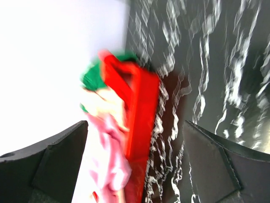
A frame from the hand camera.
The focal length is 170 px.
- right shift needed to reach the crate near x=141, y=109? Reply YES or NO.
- YES.
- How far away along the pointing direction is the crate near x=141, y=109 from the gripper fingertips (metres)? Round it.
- 0.15 metres.
